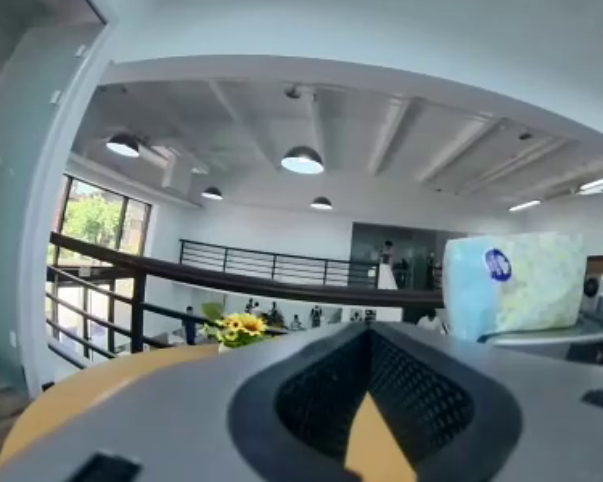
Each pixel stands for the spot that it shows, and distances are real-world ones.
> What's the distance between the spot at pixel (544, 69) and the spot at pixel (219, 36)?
1.950 m.
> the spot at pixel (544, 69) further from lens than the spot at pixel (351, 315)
No.
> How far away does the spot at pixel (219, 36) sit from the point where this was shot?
1.042 m.
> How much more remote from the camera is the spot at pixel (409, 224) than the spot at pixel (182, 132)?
0.827 m.
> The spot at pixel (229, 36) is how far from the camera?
1.034 m.
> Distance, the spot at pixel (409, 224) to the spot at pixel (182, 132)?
5.230 m.
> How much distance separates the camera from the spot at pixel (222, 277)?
0.997 m.
